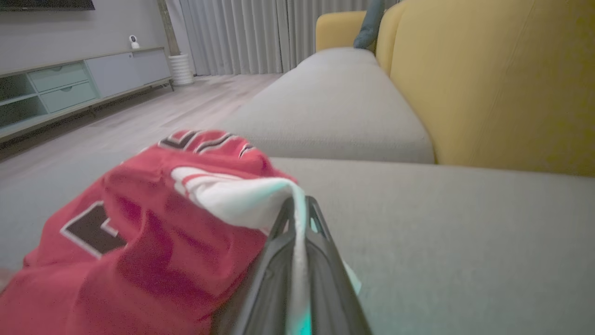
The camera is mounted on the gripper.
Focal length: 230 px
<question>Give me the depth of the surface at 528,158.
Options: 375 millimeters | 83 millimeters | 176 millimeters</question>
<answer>375 millimeters</answer>
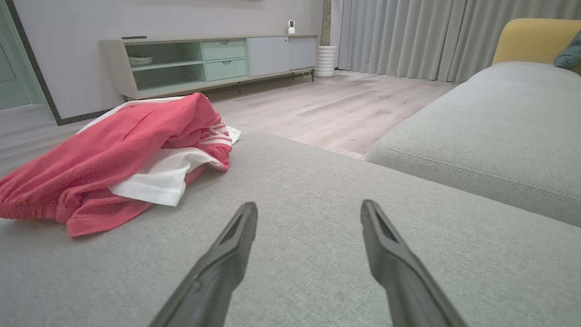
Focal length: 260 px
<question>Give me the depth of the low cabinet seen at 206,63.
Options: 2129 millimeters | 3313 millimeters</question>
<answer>2129 millimeters</answer>
